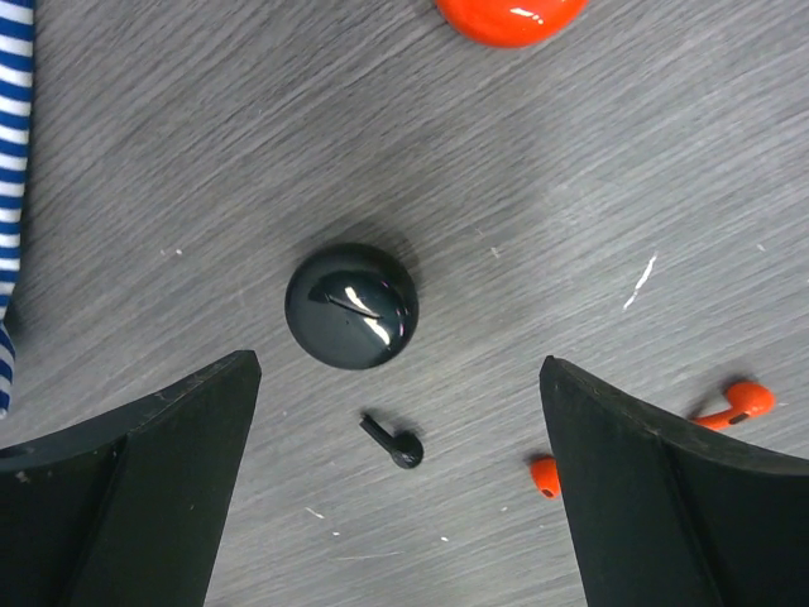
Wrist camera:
The side offset from the fingertips to the glossy black puck @ (352, 302) works out to 1.6 cm to the left.
Measured against the claw, the thin white scratch @ (650, 266) lies right.
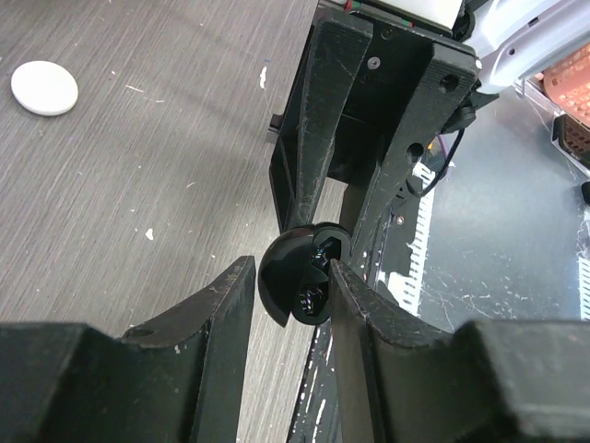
The side offset from the fingertips to the white puck works out to 21.8 cm to the left.
